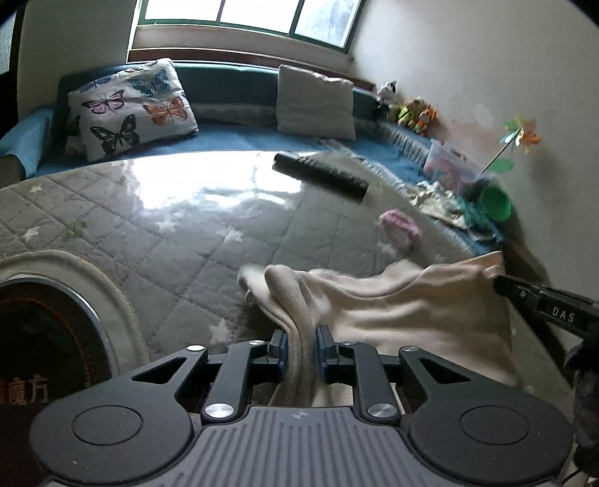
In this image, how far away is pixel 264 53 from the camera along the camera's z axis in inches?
73.34

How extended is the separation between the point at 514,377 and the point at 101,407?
32.4 cm

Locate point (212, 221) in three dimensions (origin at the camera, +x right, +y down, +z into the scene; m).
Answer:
(-0.098, -0.047, 0.295)

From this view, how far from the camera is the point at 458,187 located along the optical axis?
145.6 cm

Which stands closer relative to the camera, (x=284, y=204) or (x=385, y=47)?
(x=284, y=204)

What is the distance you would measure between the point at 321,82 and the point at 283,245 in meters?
1.684

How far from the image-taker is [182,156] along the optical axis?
0.387 metres

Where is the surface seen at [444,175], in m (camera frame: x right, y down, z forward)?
(0.892, -0.555, 1.522)

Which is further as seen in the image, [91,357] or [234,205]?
[234,205]

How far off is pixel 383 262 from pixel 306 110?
1.591 m

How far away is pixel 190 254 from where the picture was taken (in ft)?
0.825

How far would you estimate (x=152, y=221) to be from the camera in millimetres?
269

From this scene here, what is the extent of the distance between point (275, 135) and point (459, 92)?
1354 mm

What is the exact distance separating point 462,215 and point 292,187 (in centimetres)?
121.4

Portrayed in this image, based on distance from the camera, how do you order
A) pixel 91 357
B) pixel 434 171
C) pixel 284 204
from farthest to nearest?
pixel 434 171, pixel 284 204, pixel 91 357

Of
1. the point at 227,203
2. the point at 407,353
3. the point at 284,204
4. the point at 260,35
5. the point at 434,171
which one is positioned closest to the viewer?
the point at 407,353

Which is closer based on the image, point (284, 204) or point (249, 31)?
point (284, 204)

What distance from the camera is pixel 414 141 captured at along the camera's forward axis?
1.717 m

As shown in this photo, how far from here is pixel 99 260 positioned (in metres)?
0.214

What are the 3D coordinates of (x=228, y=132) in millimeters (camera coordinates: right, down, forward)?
(-398, -717, 1360)

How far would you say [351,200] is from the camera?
0.417 meters

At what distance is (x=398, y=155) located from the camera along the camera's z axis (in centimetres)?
177.6

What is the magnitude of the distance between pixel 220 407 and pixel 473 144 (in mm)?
2059
